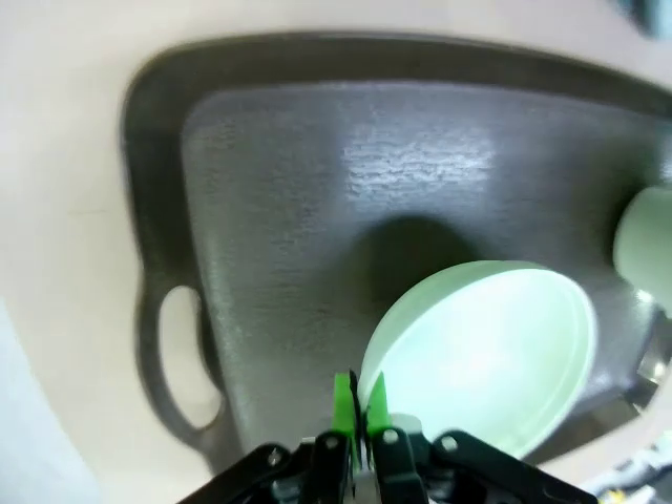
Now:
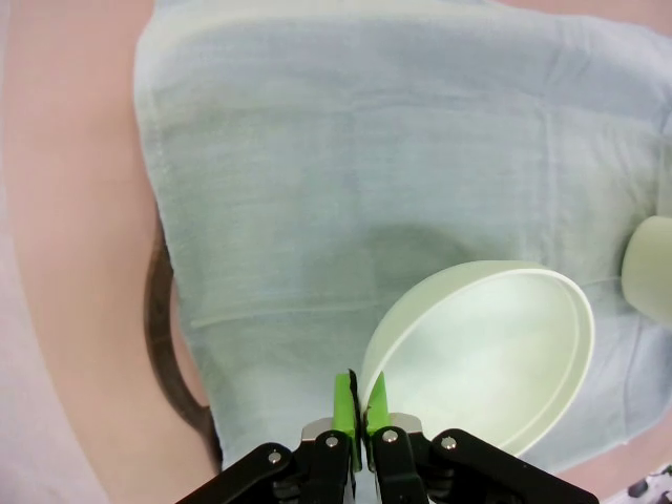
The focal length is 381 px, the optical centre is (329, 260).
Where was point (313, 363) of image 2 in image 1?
[305, 377]
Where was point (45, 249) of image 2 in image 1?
[26, 275]
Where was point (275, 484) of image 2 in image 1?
on the gripper
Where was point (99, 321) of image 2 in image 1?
[88, 344]
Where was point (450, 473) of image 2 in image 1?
on the gripper
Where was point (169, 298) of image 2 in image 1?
[158, 322]
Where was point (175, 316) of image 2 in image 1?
[165, 338]
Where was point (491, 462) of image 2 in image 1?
on the gripper
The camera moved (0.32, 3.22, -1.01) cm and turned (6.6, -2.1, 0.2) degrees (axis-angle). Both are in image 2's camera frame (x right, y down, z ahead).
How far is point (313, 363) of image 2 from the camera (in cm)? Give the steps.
Match in image 1: (305, 377)
Lens distortion: small
Corrected for the turn = (305, 377) rotated by (-6.6, 2.1, -0.2) degrees = (319, 427)
Parallax in y = 427 - 363 = 64 px
Pixels from centre = 427 - 260 = 167 px
Depth = (focal length · move down - pixels from centre · move ahead) / parallax = (381 · 3.22 - 167 · (-1.01)) / 64 = (1226.82 - (-168.67)) / 64 = 1395.49 / 64 = 21.8 cm
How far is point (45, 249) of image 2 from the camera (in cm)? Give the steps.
Match in image 1: (26, 275)
Lens distortion: too large to triangulate
Depth by eye ≈ 16.6 cm
